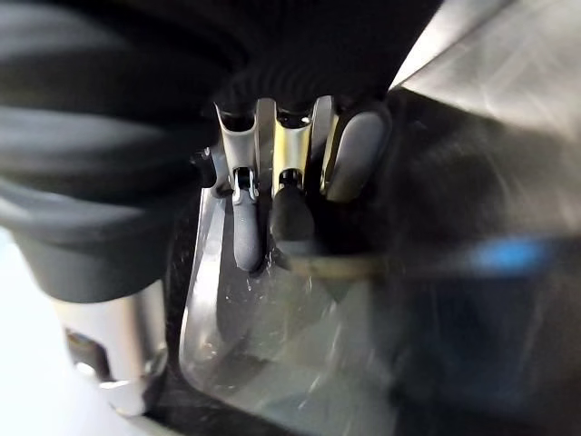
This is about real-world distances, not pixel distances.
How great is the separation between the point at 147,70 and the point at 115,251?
0.036 metres

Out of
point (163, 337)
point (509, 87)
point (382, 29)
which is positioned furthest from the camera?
point (509, 87)

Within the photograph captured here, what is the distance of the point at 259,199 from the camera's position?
135 millimetres

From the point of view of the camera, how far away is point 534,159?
0.104 m

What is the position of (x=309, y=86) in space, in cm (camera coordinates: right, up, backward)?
(0.9, 3.9, -7.7)

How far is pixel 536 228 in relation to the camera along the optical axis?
0.326ft

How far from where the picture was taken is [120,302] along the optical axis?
70mm

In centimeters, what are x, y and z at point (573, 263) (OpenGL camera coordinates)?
(9.6, -1.1, -9.1)

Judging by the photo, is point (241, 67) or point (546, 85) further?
point (546, 85)

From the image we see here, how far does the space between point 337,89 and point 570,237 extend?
3.59 inches

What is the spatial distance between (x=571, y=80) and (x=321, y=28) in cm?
10.7

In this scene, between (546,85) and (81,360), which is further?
(546,85)

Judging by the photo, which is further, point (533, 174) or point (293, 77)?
point (533, 174)

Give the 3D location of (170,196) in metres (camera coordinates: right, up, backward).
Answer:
(-0.023, 0.008, -0.063)

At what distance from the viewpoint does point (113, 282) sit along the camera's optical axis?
6.6 centimetres

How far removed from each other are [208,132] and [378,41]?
0.044 m

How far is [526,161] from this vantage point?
0.105 m

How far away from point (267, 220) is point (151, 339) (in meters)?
0.071

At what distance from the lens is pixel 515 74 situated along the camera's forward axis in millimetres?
113

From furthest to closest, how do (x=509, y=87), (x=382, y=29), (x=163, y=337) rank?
(x=509, y=87) → (x=163, y=337) → (x=382, y=29)

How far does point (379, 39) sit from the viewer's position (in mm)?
65

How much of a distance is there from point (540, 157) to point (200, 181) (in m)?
0.120

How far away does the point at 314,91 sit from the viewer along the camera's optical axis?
0.259ft
